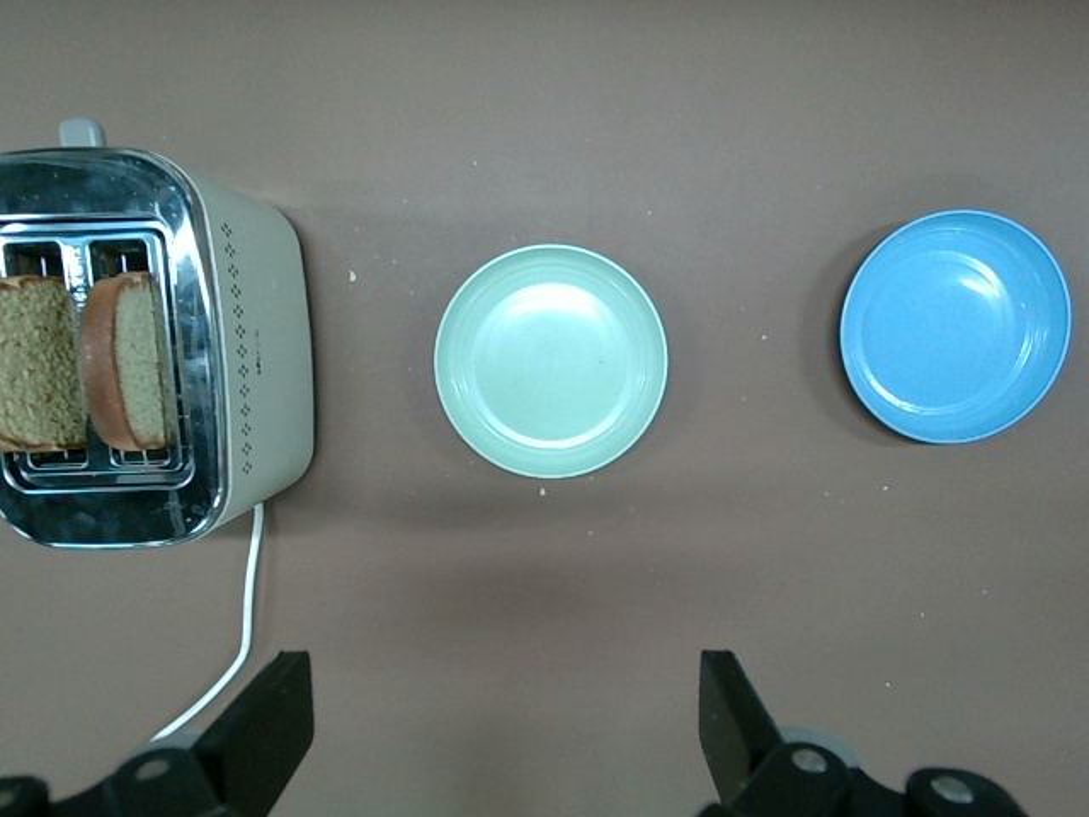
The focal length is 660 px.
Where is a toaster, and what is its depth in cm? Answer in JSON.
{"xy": [92, 211], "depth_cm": 38.9}
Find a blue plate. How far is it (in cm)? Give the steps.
Position in the image: (955, 327)
Opposite edges: (956, 211), (956, 441)
Apparent size = 441 − 211 = 230 px
Real size ≈ 19.6 cm
Depth = focal length × real size / apparent size = 660 × 19.6 / 230 = 56.2 cm
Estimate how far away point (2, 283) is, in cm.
38.0
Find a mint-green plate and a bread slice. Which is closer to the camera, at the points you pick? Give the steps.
Mint-green plate: at (550, 344), depth ≈ 57.6 cm
Bread slice: at (43, 416), depth ≈ 40.0 cm
Comparison: 40.0 < 57.6
Answer: bread slice
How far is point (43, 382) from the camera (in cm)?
40.0
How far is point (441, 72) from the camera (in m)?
0.554
